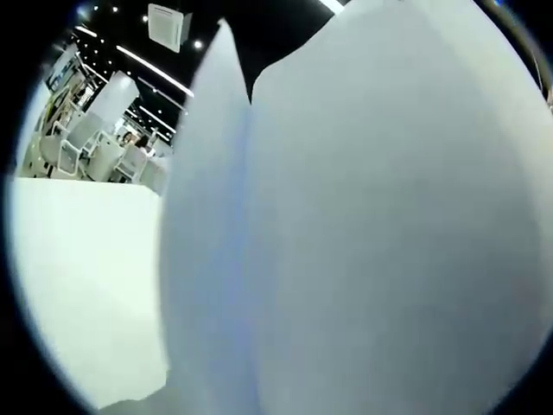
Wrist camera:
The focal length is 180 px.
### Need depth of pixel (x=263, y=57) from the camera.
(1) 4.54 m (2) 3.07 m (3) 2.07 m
(3) 2.07 m

